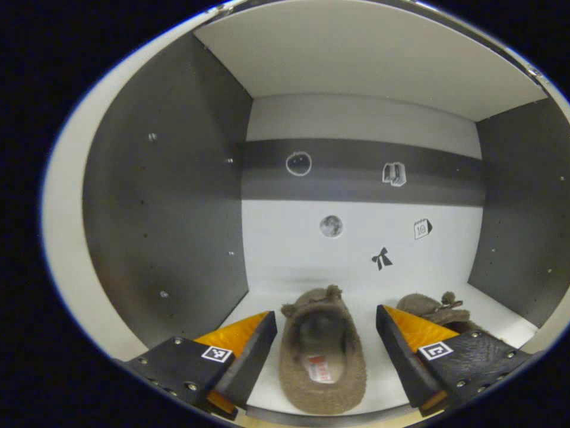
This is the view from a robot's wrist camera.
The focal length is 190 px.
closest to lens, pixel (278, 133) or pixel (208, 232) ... pixel (208, 232)
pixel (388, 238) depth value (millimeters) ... 306
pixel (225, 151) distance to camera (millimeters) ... 274
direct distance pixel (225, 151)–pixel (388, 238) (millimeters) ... 326
